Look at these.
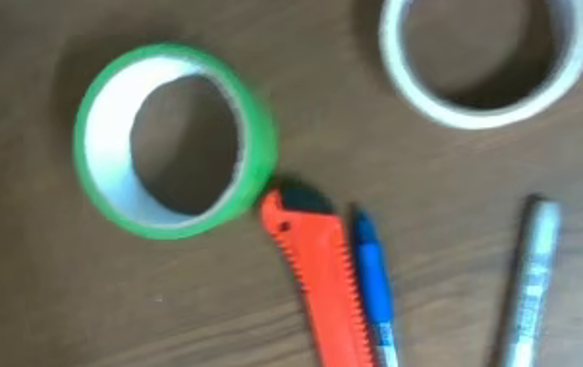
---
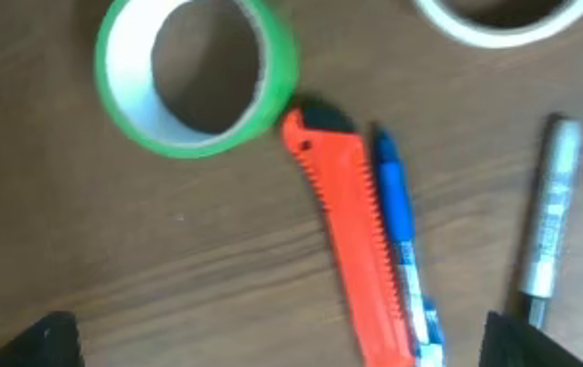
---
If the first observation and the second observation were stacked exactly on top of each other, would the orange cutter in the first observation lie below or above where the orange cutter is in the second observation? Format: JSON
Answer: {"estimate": "below"}
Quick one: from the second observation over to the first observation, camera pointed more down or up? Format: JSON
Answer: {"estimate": "up"}
